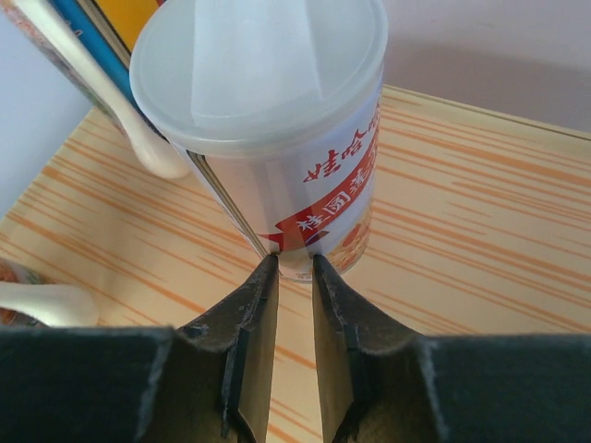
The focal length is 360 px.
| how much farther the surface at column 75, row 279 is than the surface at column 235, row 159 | 4.7 inches |
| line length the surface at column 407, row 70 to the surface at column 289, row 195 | 14.7 inches |
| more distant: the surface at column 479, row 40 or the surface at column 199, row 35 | the surface at column 479, row 40 |
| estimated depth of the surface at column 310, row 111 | 2.9 inches |
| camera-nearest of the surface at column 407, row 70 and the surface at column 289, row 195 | the surface at column 289, row 195 |
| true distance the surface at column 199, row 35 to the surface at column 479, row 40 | 13.7 inches |
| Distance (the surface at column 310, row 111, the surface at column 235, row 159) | 0.8 inches |
